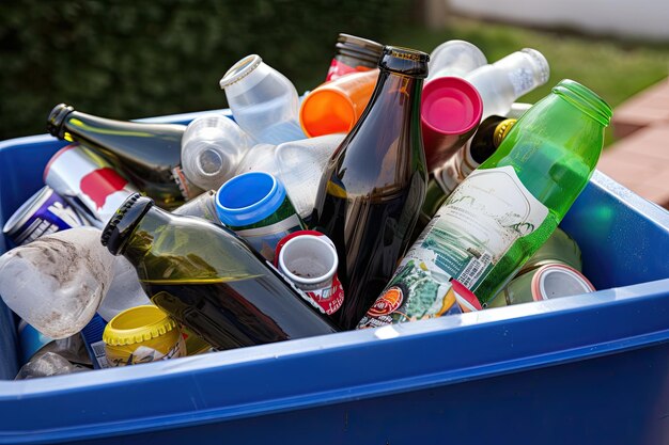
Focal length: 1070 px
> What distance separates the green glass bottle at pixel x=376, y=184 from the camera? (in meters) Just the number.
0.846
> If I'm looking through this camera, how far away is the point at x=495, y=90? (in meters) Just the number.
0.982
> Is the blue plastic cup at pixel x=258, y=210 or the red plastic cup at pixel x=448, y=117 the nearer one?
blue plastic cup
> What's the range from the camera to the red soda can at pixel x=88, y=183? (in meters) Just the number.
0.966
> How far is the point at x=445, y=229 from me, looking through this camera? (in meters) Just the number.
0.817
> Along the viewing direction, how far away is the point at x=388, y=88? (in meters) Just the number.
0.851
